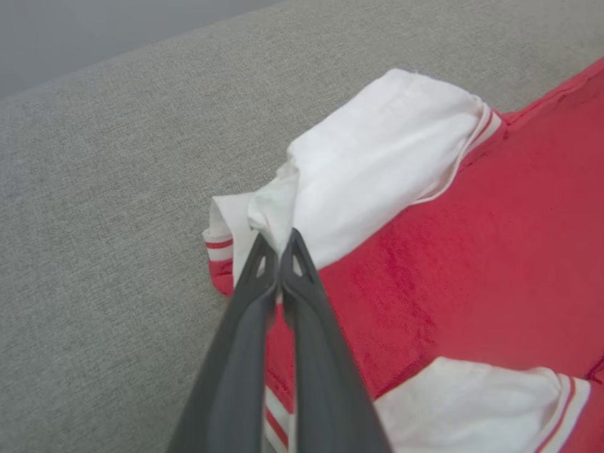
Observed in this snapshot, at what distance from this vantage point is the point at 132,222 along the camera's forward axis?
16.4 cm

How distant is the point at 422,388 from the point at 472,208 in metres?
0.109

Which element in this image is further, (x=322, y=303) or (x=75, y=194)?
(x=75, y=194)

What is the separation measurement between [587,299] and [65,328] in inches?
11.15

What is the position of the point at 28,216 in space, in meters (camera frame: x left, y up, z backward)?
(0.158, 0.005, -0.157)

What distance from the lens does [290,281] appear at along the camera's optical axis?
0.261 feet

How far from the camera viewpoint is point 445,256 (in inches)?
7.10

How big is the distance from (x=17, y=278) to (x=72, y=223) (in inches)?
1.53

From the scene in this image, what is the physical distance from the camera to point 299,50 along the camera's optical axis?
0.786 feet

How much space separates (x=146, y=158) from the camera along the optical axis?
0.181 meters

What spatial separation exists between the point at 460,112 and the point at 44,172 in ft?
0.766

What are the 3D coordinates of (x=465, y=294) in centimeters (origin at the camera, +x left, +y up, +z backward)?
(-8.7, -3.6, -17.4)

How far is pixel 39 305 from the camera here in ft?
0.463

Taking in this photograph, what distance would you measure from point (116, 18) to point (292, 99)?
0.334 m

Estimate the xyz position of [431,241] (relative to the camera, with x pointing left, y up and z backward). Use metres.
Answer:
(-0.074, -0.008, -0.183)

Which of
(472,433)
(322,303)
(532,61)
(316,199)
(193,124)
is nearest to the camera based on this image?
(322,303)

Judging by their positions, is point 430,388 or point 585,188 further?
point 585,188

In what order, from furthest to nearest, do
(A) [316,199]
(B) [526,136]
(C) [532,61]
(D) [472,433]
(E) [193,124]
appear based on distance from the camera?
(C) [532,61] → (B) [526,136] → (E) [193,124] → (D) [472,433] → (A) [316,199]

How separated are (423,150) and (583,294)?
0.453 ft

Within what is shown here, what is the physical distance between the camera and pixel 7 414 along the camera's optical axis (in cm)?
12.3

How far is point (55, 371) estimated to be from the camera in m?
0.133

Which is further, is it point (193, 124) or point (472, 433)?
point (193, 124)

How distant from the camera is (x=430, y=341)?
162 mm
